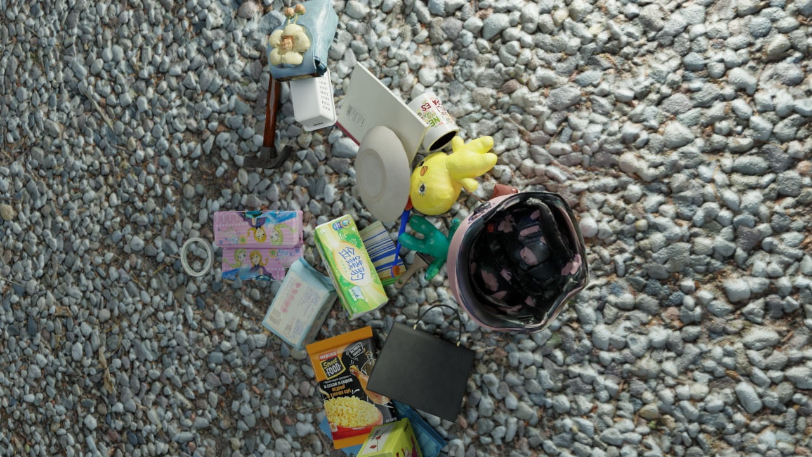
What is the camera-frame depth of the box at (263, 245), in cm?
130.3
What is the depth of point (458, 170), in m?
1.032
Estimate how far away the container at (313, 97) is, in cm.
122.7
